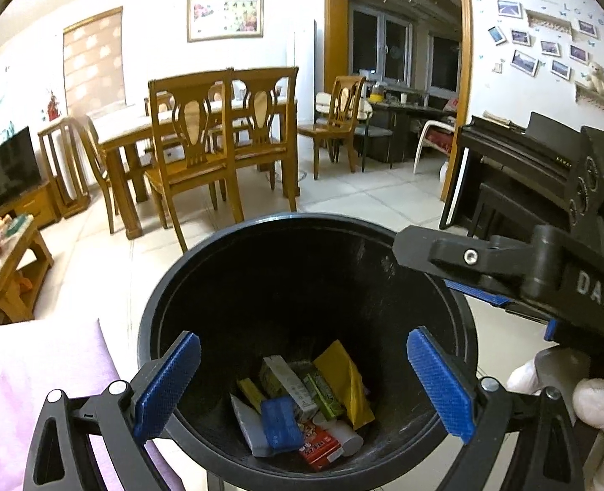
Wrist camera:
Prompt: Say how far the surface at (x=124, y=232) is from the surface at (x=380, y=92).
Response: Roughly 2.98m.

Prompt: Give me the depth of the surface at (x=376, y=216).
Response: Roughly 1.80m.

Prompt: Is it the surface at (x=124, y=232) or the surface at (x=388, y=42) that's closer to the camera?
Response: The surface at (x=124, y=232).

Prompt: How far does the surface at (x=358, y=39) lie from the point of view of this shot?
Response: Roughly 3.04m.

